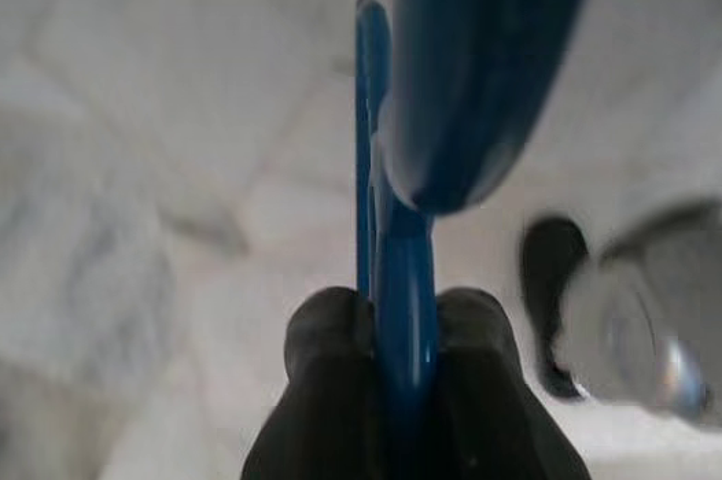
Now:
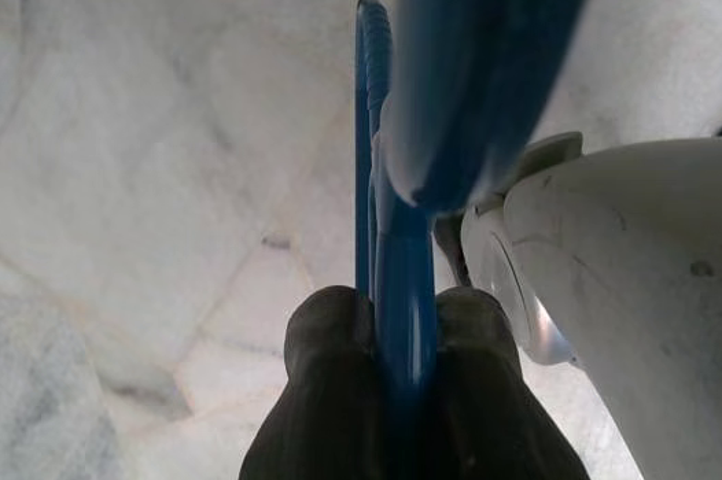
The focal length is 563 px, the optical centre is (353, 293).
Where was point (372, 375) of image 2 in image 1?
on the gripper
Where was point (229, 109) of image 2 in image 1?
out of view
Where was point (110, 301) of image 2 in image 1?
[174, 131]
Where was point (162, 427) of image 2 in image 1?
[219, 266]
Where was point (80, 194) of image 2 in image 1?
[151, 17]
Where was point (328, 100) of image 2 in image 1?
out of view
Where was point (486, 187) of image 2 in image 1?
on the gripper
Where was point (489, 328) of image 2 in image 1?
on the gripper
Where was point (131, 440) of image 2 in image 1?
[187, 280]
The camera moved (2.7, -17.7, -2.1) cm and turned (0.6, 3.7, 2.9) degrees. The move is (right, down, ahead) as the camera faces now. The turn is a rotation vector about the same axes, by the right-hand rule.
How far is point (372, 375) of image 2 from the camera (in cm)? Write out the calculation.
Same point in image 1: it moves with the camera, so can't triangulate
Depth by eye: about 7.2 cm
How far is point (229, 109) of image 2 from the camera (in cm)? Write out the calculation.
Same point in image 1: out of view, so can't triangulate
Depth by eye: about 59.6 cm
